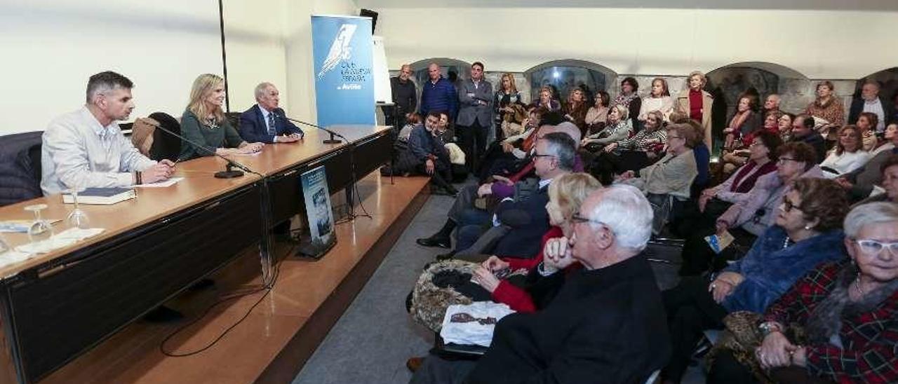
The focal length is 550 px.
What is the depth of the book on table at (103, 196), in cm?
221.3
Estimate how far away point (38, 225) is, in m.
1.786
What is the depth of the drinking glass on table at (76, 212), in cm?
188.7
